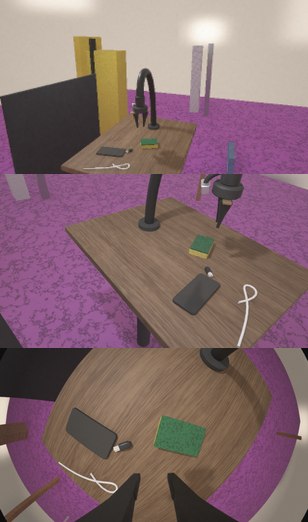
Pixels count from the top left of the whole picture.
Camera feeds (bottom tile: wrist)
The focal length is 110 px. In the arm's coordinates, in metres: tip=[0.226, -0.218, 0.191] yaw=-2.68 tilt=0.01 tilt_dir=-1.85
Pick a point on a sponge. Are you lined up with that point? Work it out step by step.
Sponge: pixel (179, 436)
Going straight down, the gripper lands at: (153, 444)
Gap right in the image ≈ 0.053 m
Gap up in the image ≈ 0.023 m
Image right, in the arm's axes = (cos(yaw), sin(yaw)) = (cos(-2.68), sin(-2.68)) = (-0.895, -0.445)
Image up, in the arm's axes = (-sin(yaw), cos(yaw)) = (0.445, -0.895)
Move = gap right × image right + gap up × image up = 0.053 × (-0.895, -0.445) + 0.023 × (0.445, -0.895) = (-0.037, -0.044) m
Goal = tip + move = (0.226, -0.218) + (-0.037, -0.044) = (0.189, -0.262) m
Length of the move = √((-0.037)² + (-0.044)²) = 0.057 m
Lined up (within 0.02 m)? 0.057 ≥ 0.02, so no
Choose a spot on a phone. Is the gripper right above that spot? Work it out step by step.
Phone: pixel (90, 433)
Going straight down, the gripper lands at: (153, 444)
Gap right in the image ≈ -0.152 m
Gap up in the image ≈ 0.030 m
Image right, in the arm's axes = (cos(yaw), sin(yaw)) = (cos(-2.68), sin(-2.68)) = (-0.895, -0.445)
Image up, in the arm's axes = (-sin(yaw), cos(yaw)) = (0.445, -0.895)
Move = gap right × image right + gap up × image up = -0.152 × (-0.895, -0.445) + 0.030 × (0.445, -0.895) = (0.149, 0.041) m
Goal = tip + move = (0.226, -0.218) + (0.149, 0.041) = (0.375, -0.177) m
Length of the move = √(0.149² + 0.041²) = 0.155 m
Lined up (within 0.02 m)? 0.155 ≥ 0.02, so no
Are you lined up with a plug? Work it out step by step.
Plug: pixel (122, 446)
Going straight down, the gripper lands at: (153, 444)
Gap right in the image ≈ -0.068 m
Gap up in the image ≈ 0.000 m
Image right, in the arm's axes = (cos(yaw), sin(yaw)) = (cos(-2.68), sin(-2.68)) = (-0.895, -0.445)
Image up, in the arm's axes = (-sin(yaw), cos(yaw)) = (0.445, -0.895)
Move = gap right × image right + gap up × image up = -0.068 × (-0.895, -0.445) + 0.000 × (0.445, -0.895) = (0.061, 0.030) m
Goal = tip + move = (0.226, -0.218) + (0.061, 0.030) = (0.287, -0.188) m
Length of the move = √(0.061² + 0.030²) = 0.068 m
Lined up (within 0.02 m)? 0.068 ≥ 0.02, so no
